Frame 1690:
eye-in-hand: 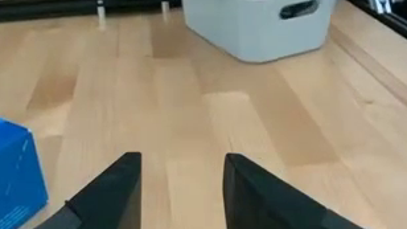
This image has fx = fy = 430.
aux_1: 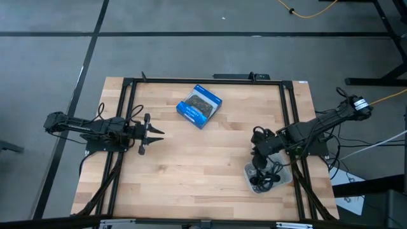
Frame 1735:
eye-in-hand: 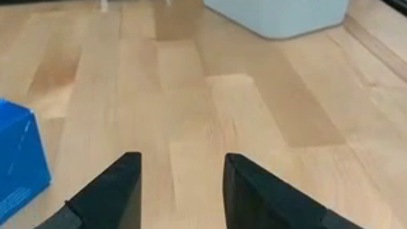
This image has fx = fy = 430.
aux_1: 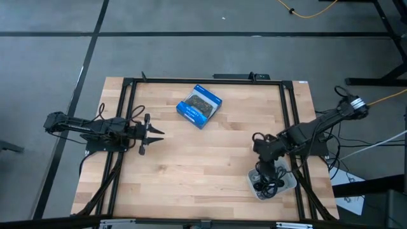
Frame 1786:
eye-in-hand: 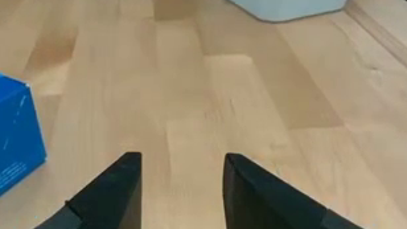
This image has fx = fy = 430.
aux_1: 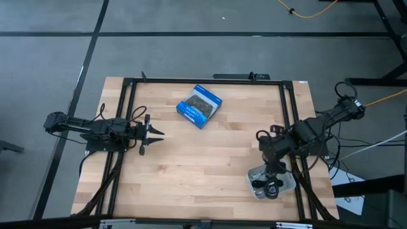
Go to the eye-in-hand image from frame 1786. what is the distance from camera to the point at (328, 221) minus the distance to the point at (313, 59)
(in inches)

My estimate is -14.8 inches.

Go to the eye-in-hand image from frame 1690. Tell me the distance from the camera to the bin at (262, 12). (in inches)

Looks like 19.1 inches.

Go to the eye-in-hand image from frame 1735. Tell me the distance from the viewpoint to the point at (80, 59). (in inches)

Looks like 19.6 inches.

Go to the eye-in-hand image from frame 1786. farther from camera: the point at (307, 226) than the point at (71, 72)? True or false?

false

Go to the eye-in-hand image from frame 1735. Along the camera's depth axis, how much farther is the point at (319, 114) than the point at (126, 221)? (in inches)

About 12.7 inches further away.

